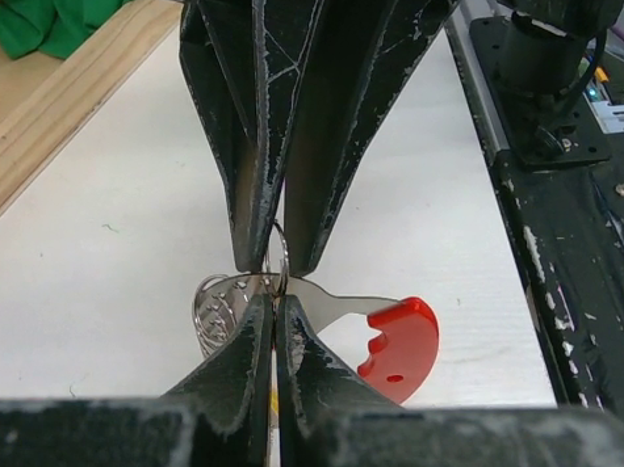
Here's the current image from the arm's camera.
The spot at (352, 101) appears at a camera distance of 130 millimeters.
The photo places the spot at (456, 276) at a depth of 362 millimeters.
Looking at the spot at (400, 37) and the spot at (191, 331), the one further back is the spot at (191, 331).
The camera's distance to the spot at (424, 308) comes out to 173 millimeters.
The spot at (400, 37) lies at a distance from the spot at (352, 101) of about 19 millimeters.
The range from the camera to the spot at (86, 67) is 468 millimeters.
